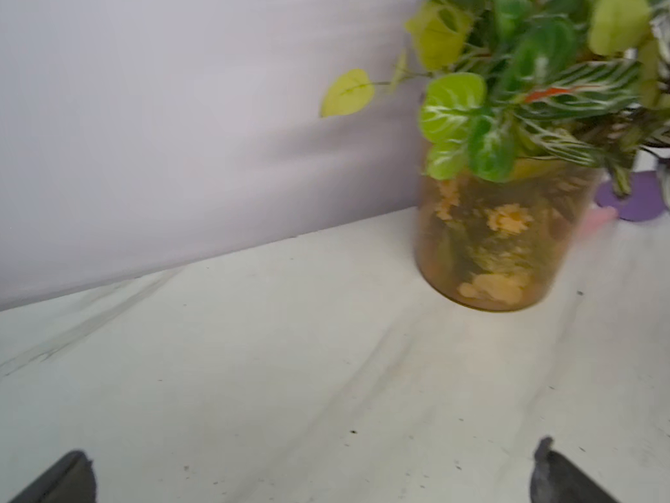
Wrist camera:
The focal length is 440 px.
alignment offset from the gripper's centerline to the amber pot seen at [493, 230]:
right: 149mm, down: 79mm
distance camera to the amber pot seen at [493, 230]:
369mm
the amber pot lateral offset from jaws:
right: 149mm
